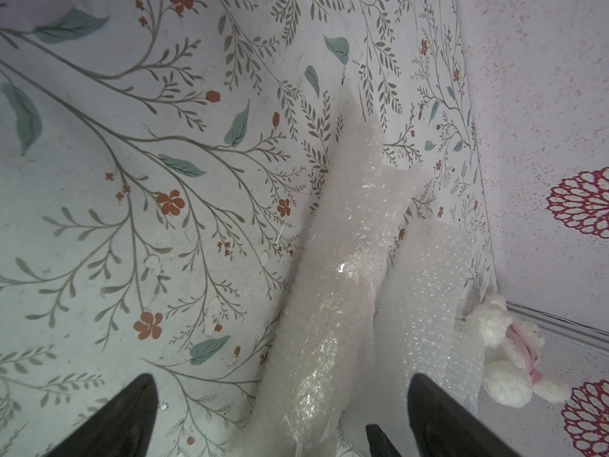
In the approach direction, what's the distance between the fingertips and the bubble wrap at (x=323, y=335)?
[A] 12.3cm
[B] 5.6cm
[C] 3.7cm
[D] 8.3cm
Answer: D
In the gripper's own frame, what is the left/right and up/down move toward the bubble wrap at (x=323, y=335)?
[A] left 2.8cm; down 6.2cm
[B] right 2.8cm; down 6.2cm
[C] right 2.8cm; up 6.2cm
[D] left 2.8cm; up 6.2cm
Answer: B
